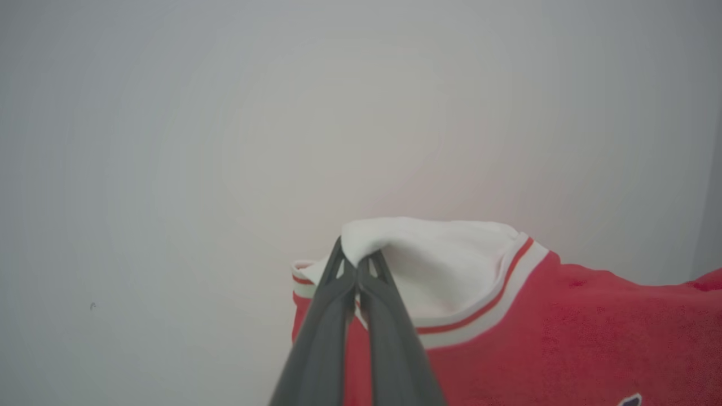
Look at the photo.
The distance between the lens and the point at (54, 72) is 23.3 centimetres.
